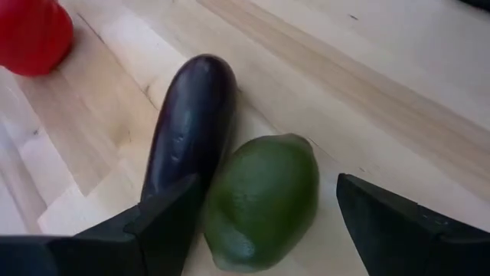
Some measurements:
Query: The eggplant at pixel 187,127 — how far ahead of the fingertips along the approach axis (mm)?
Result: 37 mm
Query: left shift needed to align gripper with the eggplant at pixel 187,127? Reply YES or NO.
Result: YES
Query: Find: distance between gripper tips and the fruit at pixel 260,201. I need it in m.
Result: 0.009 m
